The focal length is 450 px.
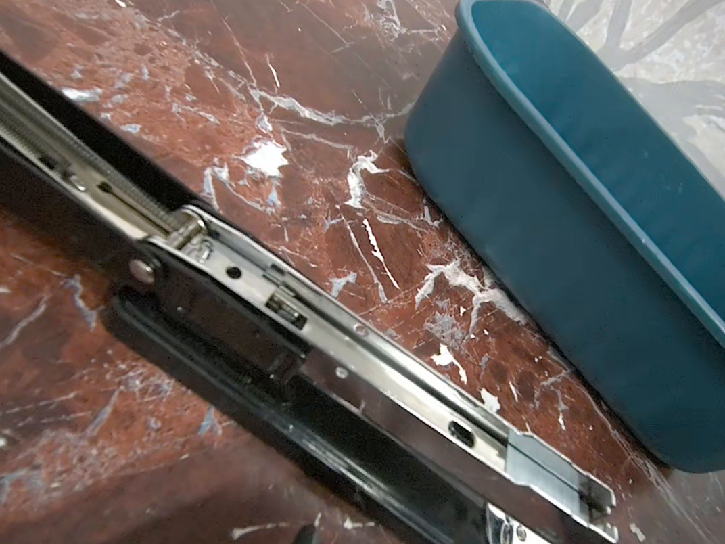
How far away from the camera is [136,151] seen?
11.8 centimetres

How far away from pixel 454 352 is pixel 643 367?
8.1 cm

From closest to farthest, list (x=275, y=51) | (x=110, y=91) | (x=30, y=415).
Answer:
(x=30, y=415), (x=110, y=91), (x=275, y=51)

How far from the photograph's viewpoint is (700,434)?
180mm

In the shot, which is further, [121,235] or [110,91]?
[110,91]

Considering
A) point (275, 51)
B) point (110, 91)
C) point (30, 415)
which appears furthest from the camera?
point (275, 51)

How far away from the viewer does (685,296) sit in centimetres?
15.7

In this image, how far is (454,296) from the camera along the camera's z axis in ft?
0.65

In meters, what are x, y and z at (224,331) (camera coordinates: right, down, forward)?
(-0.033, 0.014, 0.112)

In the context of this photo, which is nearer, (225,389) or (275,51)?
(225,389)

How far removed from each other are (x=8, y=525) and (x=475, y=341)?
153 mm

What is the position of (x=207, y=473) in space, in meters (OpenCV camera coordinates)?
(-0.038, 0.046, 0.112)

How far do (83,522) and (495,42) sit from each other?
10.64 inches

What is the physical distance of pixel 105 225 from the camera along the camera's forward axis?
10.6 cm

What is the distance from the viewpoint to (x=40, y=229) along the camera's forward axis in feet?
0.41

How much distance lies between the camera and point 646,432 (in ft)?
0.64

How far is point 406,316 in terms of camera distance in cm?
17.5

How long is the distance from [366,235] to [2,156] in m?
0.12

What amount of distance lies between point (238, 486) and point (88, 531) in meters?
0.03

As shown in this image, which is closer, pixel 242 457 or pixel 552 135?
pixel 242 457

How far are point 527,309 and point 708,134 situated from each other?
55.4 cm

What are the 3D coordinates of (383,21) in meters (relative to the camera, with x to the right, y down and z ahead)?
(0.015, -0.155, 0.310)

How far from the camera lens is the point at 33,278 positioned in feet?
0.39
